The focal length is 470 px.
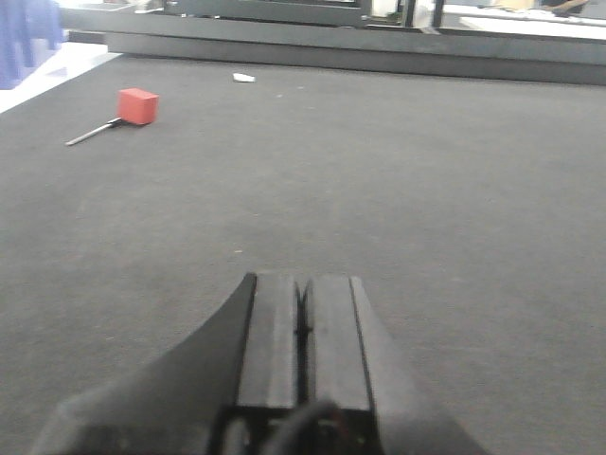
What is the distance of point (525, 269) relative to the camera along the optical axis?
36.5cm

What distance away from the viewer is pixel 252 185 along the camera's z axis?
0.474 metres

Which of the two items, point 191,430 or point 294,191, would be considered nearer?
point 191,430

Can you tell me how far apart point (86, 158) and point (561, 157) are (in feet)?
1.851

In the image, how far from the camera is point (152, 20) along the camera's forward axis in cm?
102.0

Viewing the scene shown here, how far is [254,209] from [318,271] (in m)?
0.113

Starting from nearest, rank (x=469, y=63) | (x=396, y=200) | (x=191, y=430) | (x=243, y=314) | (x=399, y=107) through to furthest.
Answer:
(x=191, y=430), (x=243, y=314), (x=396, y=200), (x=399, y=107), (x=469, y=63)

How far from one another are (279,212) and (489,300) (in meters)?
0.187

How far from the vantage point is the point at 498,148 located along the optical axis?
612 mm

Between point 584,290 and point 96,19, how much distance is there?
1.067 meters

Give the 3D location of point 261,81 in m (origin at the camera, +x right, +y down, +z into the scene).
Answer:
(-0.060, -0.241, 0.897)

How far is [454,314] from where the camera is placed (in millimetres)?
314

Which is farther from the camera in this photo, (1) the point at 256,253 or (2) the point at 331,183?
(2) the point at 331,183

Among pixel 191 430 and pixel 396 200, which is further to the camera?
pixel 396 200

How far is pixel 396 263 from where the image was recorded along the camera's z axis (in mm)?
361

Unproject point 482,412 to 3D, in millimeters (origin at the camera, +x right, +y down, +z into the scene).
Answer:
(98, 107, 245)

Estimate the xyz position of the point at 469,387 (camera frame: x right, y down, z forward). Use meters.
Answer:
(0.097, 0.099, 0.259)

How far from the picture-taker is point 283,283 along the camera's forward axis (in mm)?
113

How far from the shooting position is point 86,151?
1.716 feet

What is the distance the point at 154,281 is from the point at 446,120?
0.534m

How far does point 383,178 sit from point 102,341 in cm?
33.3

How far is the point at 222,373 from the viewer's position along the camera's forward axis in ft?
0.249

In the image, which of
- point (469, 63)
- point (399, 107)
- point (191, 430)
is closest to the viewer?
point (191, 430)
